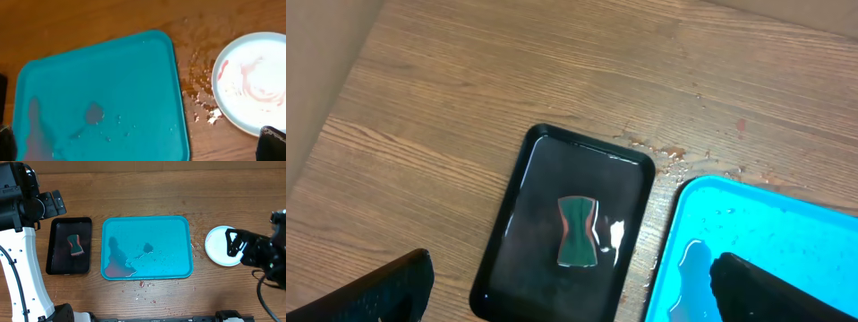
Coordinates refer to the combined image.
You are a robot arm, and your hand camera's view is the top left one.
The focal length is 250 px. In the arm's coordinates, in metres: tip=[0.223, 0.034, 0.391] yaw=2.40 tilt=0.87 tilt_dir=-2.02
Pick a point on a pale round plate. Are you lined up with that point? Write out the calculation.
Pale round plate: at (271, 83)
Spot straight below the gripper: (209, 151)
Error right in the image ≈ 0.117 m
Error up in the image ≈ 0.112 m
Image right, in the arm's axes = (cos(yaw), sin(yaw)) = (cos(2.40), sin(2.40)) = (-0.737, 0.675)
Image up, in the arm's axes = (-sin(yaw), cos(yaw)) = (-0.675, -0.737)
Move = error right × image right + error up × image up = 0.117 × (-0.737, 0.675) + 0.112 × (-0.675, -0.737) = (-0.162, -0.004) m
Target = tip + move = (0.223, 0.034) + (-0.162, -0.004) = (0.061, 0.030) m
Distance to move = √((-0.162)² + (-0.004)²) = 0.162 m
Lined up (within 0.02 m)? 0.162 ≥ 0.02, so no
